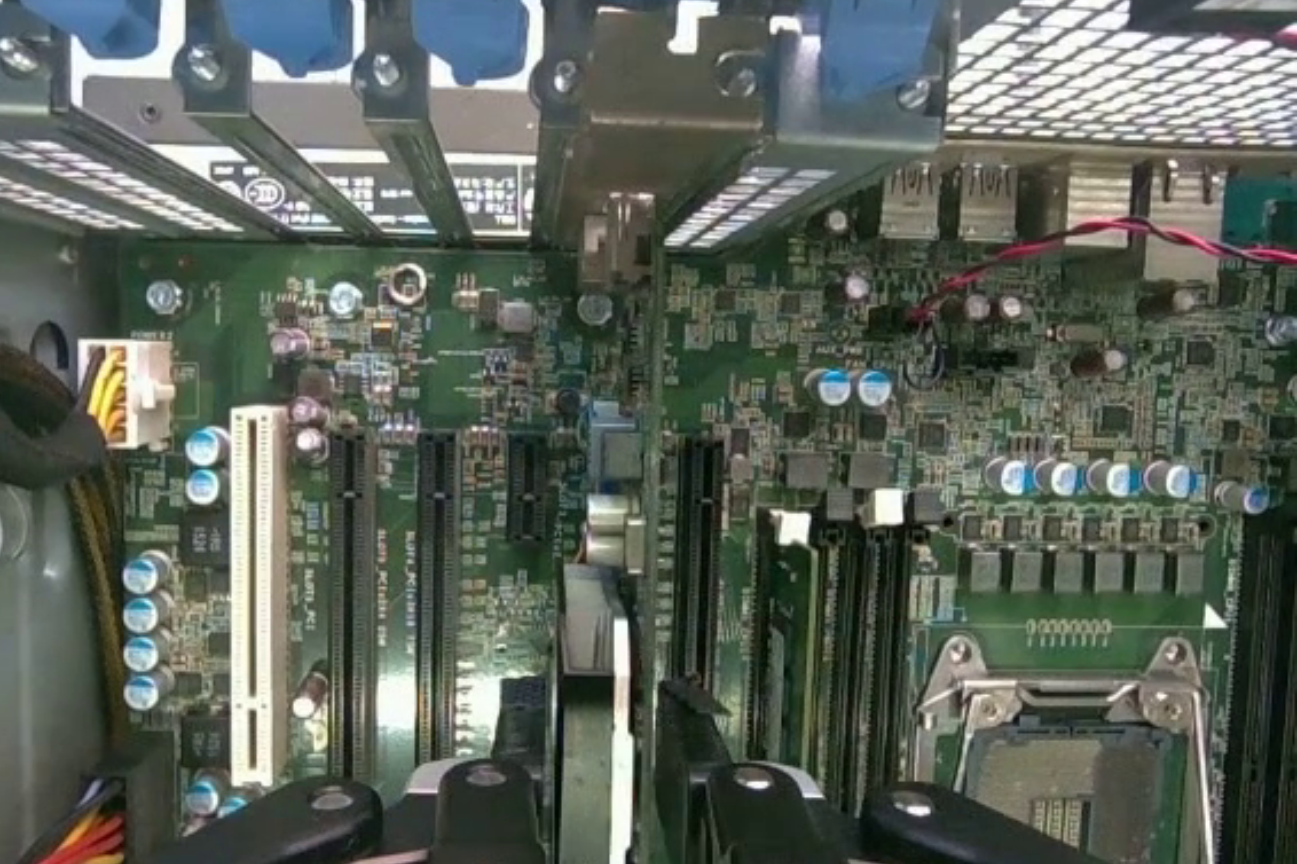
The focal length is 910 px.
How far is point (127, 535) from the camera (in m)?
0.210
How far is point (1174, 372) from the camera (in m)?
0.220
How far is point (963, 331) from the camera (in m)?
0.216
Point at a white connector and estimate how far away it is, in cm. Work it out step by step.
Pixel: (134, 370)
Edges: (126, 340), (126, 448)
Apparent size = 448 - 340 = 108 px
True size ≈ 2.2 cm
Distance from the camera = focal length · true size / apparent size = 910 · 2.2 / 108 = 18.5 cm
